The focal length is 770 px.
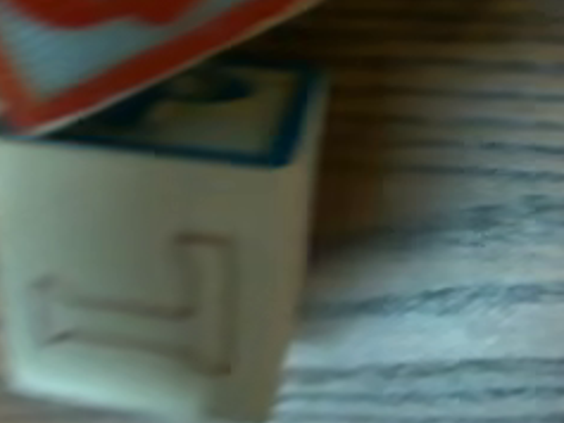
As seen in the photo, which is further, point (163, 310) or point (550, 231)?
point (550, 231)

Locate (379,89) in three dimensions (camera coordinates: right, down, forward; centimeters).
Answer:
(1.1, -1.4, 9.3)

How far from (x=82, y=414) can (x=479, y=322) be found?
0.215ft

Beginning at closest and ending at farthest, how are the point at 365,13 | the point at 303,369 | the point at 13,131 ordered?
the point at 13,131, the point at 365,13, the point at 303,369

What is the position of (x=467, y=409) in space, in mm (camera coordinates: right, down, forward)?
(27, 29, 114)

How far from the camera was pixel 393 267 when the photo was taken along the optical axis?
10.4cm

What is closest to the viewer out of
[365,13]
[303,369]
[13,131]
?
[13,131]

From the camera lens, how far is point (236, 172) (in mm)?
68

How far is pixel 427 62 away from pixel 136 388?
0.161ft

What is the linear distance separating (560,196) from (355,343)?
1.35 inches

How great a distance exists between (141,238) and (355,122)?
3.5cm

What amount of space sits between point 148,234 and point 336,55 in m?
0.035

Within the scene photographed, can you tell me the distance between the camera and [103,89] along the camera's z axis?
65 mm

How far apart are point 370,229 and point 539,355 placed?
0.099ft

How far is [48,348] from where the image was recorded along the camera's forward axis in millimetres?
78

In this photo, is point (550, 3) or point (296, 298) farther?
point (296, 298)

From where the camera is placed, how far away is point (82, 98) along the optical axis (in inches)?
2.56

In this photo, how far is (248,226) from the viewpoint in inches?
2.76

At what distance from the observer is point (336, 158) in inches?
3.86

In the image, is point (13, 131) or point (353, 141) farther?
point (353, 141)

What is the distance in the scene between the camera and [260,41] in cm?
9.2

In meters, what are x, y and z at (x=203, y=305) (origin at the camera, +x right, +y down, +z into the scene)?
(-0.008, 0.009, 0.074)

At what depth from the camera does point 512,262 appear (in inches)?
4.01
